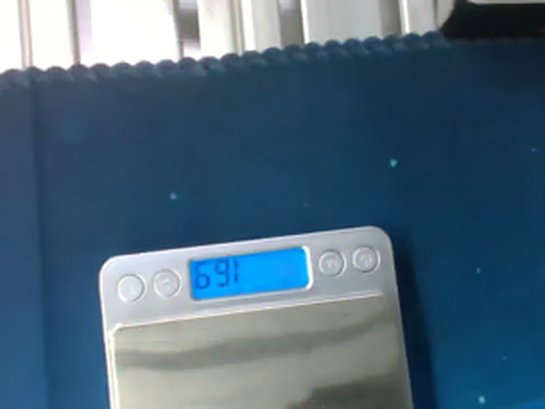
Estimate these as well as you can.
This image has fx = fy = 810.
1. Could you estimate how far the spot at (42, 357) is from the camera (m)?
I'd say 0.295 meters.
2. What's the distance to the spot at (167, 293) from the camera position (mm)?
Maybe 289 millimeters.
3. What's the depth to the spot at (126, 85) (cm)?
It's about 31.0 centimeters away.
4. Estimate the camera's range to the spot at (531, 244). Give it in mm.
The depth is 303 millimeters.
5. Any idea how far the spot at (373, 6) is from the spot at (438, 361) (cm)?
Looks like 13.9 centimeters.
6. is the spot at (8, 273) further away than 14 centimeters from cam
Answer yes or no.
Yes
